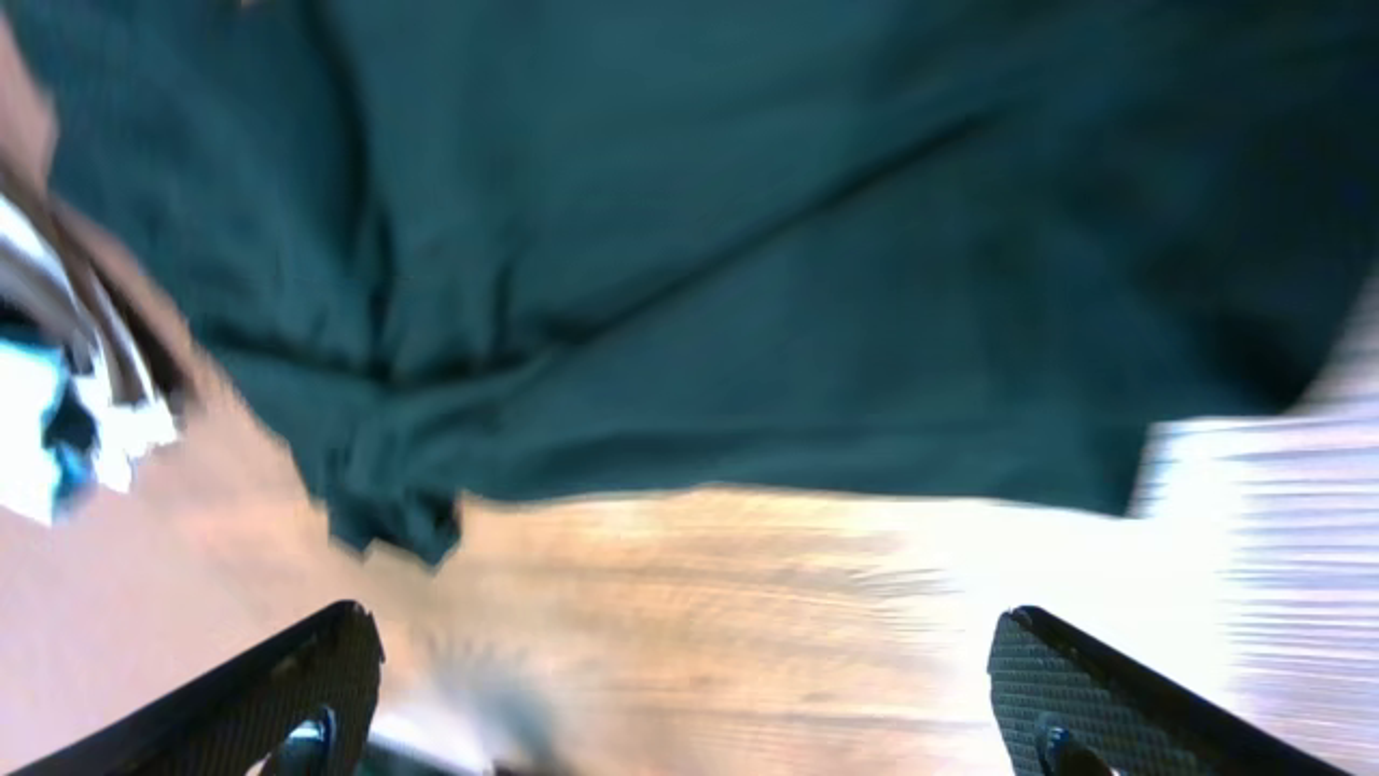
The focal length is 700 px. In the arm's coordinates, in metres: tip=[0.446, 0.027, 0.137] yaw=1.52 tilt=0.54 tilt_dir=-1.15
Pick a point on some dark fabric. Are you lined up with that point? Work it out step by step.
Dark fabric: pixel (869, 246)
Where the gripper would land: (930, 232)
Offset right in the image ~ -0.016 m
Offset up in the image ~ -0.009 m
Image right, in the arm's axes = (cos(yaw), sin(yaw)) = (cos(1.52), sin(1.52)) = (0.051, 0.999)
Image up, in the arm's axes = (-sin(yaw), cos(yaw)) = (-0.999, 0.051)
Move = offset right * image right + offset up * image up = -0.016 * (0.051, 0.999) + (-0.009) * (-0.999, 0.051) = (0.008, -0.016) m
Goal = tip + move = (0.446, 0.027) + (0.008, -0.016) = (0.454, 0.011) m
Length of the move = sqrt(0.008**2 + (-0.016)**2) = 0.018 m
Lined up (within 0.02 m)? 0.018 < 0.02, so yes
